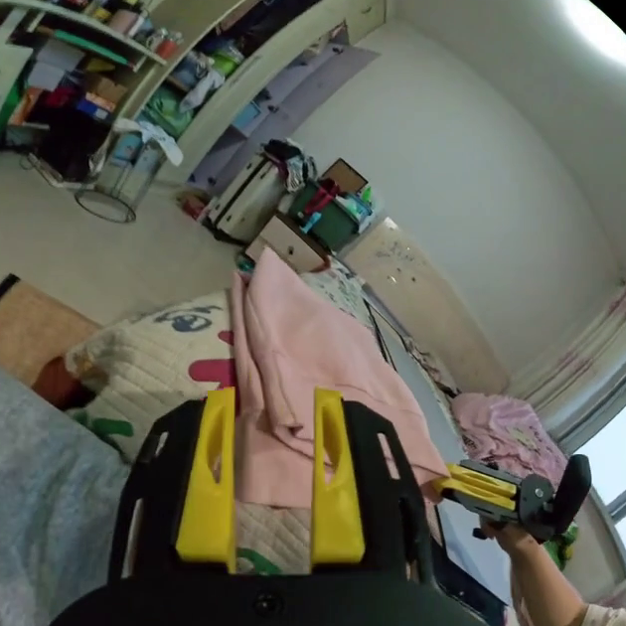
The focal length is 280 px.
d(the spot at (411, 305), the spot at (139, 205)) (metres): 3.08
Euclidean distance the spot at (391, 149) to the spot at (499, 440) (metres): 3.23
estimated 3D distance, the spot at (478, 370) to the spot at (88, 272) (metres): 4.15
the spot at (499, 440)-to-spot at (478, 370) depth gap (metres): 1.77
the spot at (522, 435) z-depth (metres): 1.75
range to the spot at (411, 305) (metres): 3.33
the spot at (391, 149) depth estimate (metres): 3.15
camera-nearest of the spot at (139, 205) and the spot at (88, 272): spot at (88, 272)
